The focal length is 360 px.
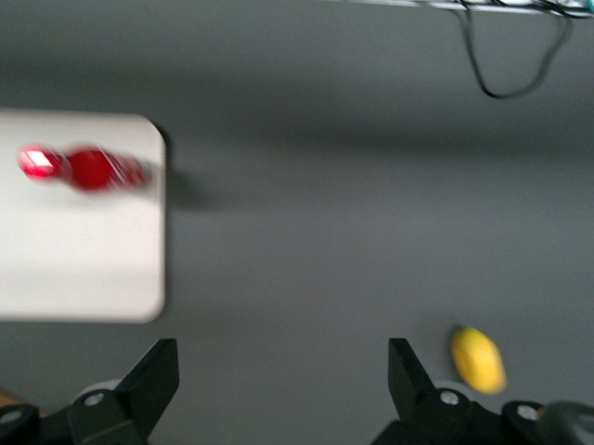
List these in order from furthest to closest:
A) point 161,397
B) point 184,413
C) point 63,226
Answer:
point 184,413 → point 63,226 → point 161,397

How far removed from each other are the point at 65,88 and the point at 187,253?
26.6 cm

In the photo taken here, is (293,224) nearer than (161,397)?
No

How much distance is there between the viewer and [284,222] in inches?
19.27

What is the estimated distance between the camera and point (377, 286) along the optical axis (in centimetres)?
50.4

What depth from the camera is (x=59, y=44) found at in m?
0.454

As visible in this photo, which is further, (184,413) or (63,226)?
(184,413)

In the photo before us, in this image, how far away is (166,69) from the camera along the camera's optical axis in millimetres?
465

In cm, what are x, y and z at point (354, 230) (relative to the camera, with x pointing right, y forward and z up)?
(7.3, 49.6, -1.0)

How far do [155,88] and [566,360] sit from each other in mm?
705

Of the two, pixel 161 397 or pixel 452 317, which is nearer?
pixel 161 397

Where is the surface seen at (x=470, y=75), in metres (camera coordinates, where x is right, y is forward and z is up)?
(0.233, 0.490, 0.204)

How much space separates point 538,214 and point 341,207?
0.289m

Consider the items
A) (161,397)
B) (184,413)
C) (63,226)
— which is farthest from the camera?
(184,413)

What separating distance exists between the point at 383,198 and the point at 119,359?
0.427 meters

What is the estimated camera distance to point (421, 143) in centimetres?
49.3

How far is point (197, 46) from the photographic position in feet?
1.526

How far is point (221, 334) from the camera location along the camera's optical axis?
496mm

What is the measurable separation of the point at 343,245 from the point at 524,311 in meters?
0.289

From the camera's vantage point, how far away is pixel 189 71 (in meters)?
0.467

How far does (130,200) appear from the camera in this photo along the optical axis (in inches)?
18.65

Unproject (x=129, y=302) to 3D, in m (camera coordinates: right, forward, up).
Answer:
(-0.234, 0.484, -0.109)

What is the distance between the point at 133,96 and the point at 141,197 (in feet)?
0.431
